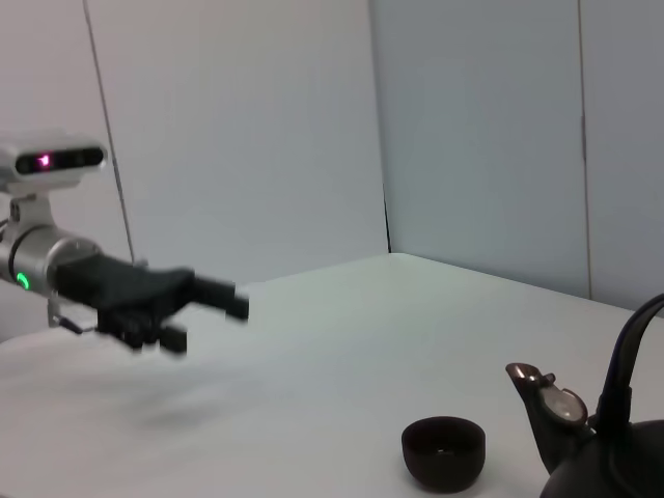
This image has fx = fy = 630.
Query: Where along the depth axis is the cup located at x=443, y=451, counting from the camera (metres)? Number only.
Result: 0.397
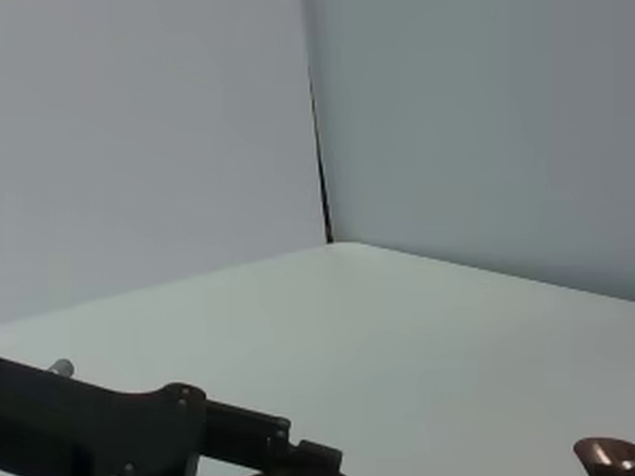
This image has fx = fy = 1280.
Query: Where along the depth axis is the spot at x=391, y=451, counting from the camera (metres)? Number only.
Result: 0.595
